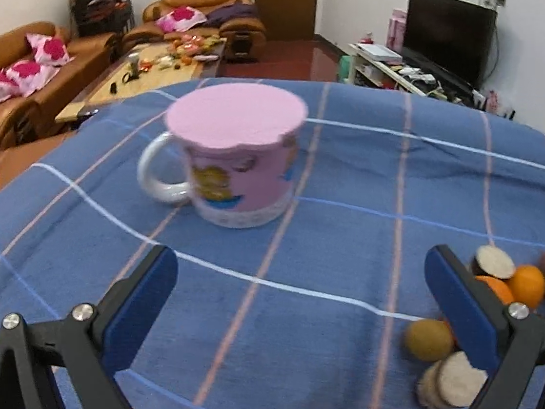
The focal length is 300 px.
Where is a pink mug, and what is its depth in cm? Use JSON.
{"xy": [236, 132], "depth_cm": 18.3}
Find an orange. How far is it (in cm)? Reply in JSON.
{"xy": [529, 286], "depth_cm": 14.6}
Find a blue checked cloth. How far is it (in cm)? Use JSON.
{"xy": [263, 354], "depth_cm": 13.9}
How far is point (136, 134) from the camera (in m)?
0.268
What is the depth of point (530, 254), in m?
0.201
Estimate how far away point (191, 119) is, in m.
0.195
